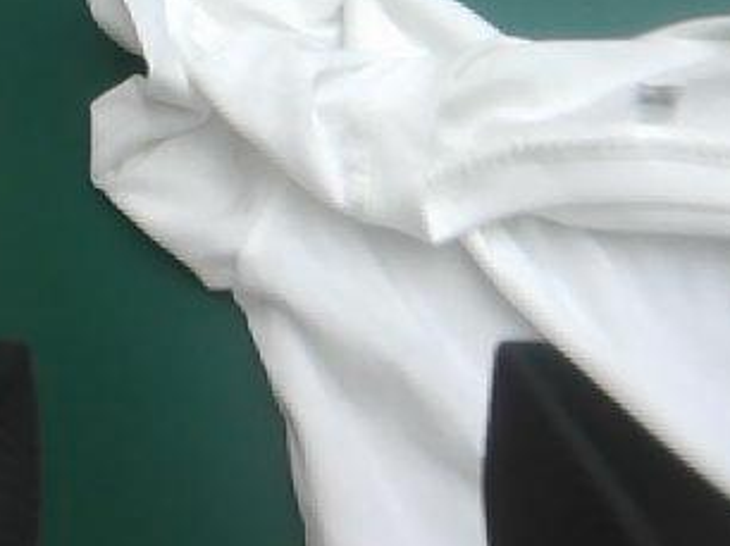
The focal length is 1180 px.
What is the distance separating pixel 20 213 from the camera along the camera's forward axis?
437 millimetres

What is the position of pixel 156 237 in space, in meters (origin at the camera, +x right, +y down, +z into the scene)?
(-0.075, -0.012, 0.421)

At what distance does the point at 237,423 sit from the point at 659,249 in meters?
0.154

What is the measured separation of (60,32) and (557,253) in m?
0.209

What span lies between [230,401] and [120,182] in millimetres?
88

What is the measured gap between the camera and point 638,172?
0.389 metres

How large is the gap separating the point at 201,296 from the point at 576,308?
130 mm

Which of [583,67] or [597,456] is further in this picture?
[583,67]

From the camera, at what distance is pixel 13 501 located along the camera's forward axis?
10.9cm

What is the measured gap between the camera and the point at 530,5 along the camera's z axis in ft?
1.454

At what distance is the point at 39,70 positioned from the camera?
449 millimetres

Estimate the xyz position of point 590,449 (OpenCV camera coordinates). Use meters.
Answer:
(0.017, 0.013, 0.097)

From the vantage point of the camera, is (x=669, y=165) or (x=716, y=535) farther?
(x=669, y=165)

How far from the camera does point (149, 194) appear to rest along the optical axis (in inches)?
16.48

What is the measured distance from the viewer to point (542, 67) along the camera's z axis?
1.314 feet

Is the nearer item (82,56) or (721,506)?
(721,506)

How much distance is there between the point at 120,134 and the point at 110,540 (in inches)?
5.54

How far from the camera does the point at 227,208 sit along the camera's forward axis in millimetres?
412

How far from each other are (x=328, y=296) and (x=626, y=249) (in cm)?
10.0

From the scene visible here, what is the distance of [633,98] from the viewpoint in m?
0.398

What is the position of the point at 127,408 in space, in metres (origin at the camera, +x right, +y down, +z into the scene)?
(-0.084, 0.048, 0.420)
